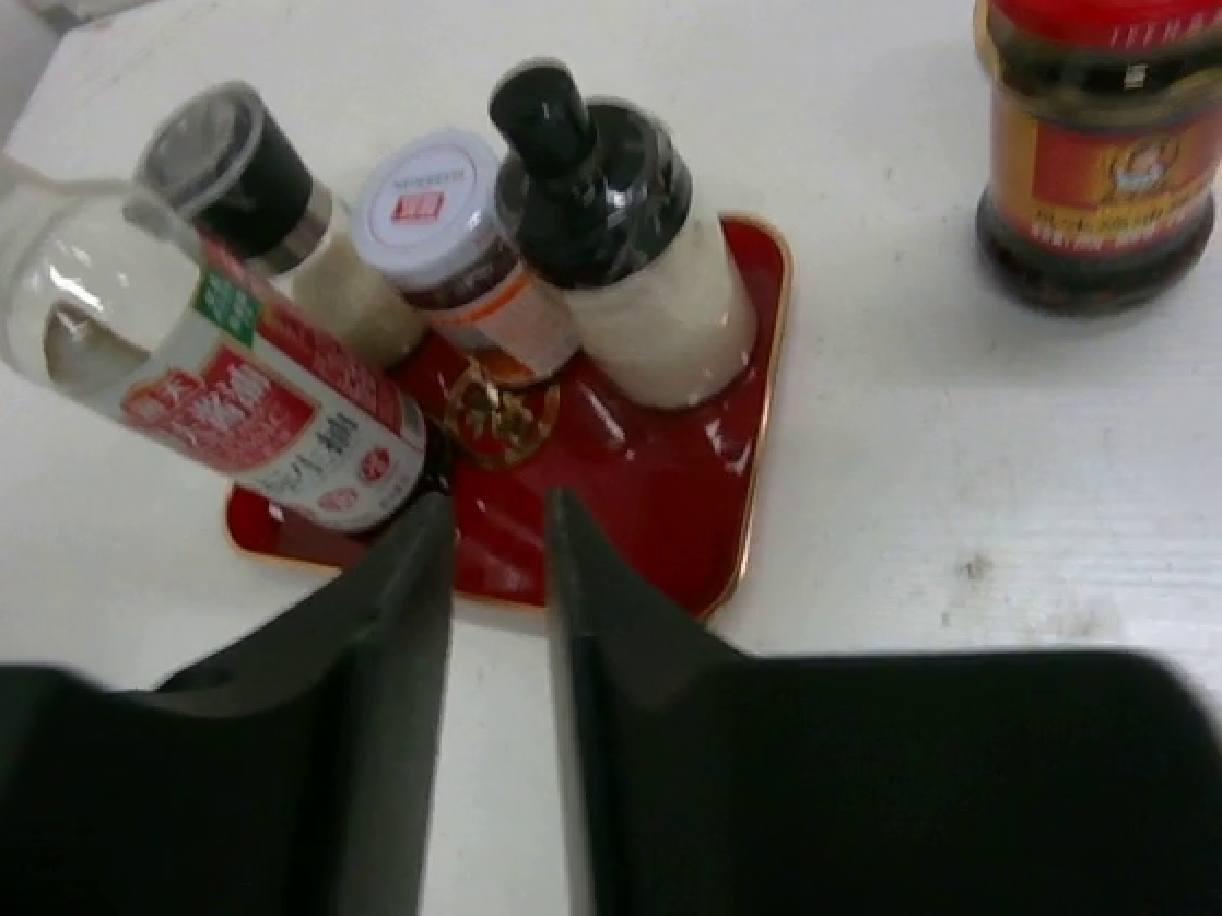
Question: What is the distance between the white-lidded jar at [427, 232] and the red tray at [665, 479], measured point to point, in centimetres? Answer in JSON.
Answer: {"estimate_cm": 12.6}

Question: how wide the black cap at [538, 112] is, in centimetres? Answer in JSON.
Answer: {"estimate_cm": 2.2}

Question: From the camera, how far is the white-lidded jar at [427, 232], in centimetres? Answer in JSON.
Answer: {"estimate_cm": 29.7}

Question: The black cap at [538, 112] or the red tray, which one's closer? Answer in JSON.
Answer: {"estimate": "black cap"}

